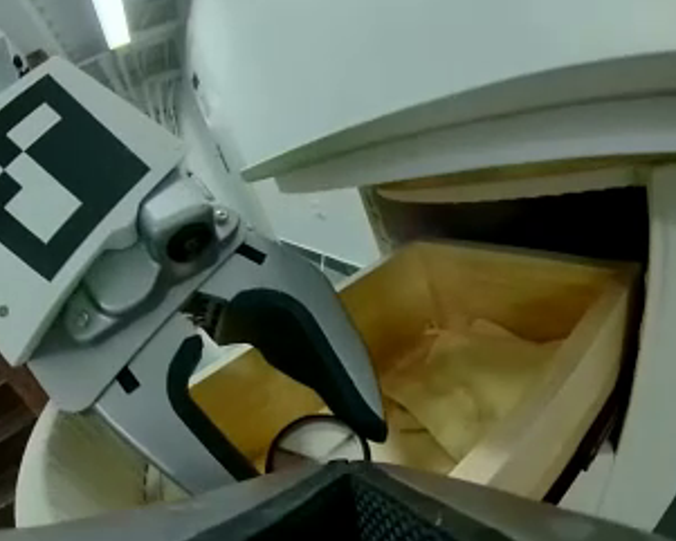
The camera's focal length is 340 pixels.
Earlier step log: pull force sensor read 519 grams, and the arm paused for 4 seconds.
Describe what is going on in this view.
A robot gripper with black-tipped fingers is in front of an open wooden drawer pulled out of a pale cabinet. Something pale and yellowish lies inside the drawer, and a round, dark-rimmed object is near the fingertips. A ceiling light shows at the top left.
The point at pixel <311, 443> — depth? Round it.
15 cm
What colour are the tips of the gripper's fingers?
The fingertips are black.
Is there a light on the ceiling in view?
Yes, at the top left.
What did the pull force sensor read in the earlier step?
519 grams
